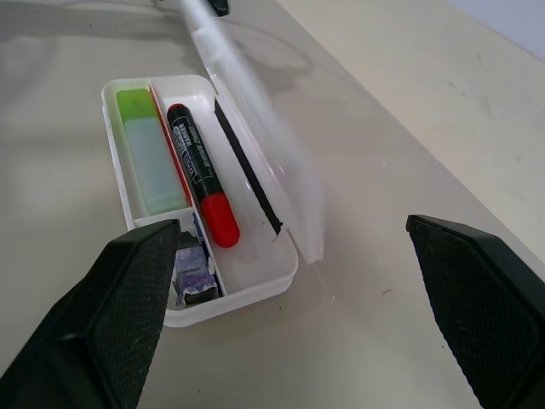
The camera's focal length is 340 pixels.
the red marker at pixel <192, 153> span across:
1.8 centimeters.
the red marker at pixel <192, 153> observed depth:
23.8 centimeters.
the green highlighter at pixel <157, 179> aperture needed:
2.5 centimeters.
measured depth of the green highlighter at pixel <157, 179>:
22.4 centimeters.
